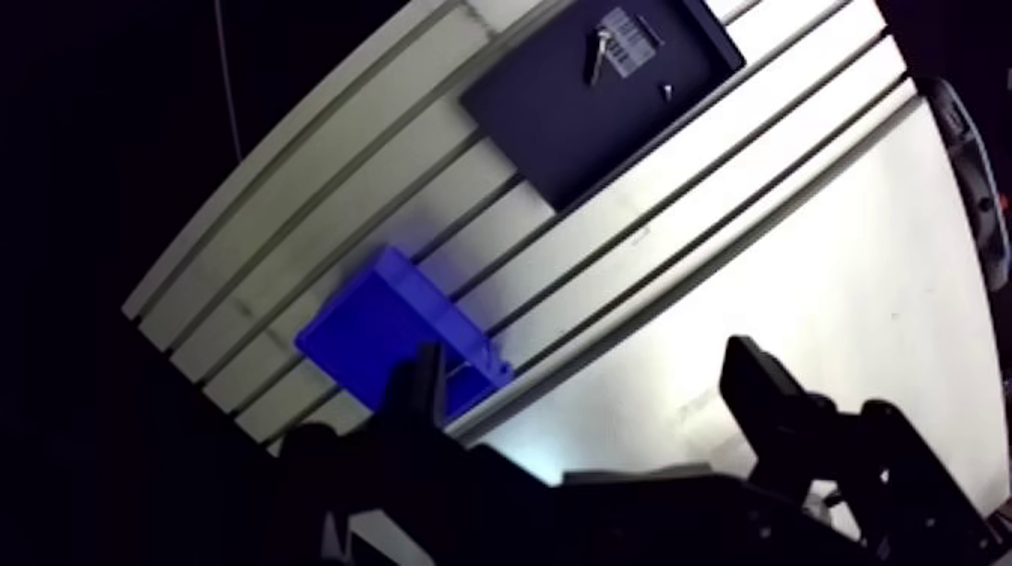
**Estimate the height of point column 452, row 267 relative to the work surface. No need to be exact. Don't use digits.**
Zero centimetres.

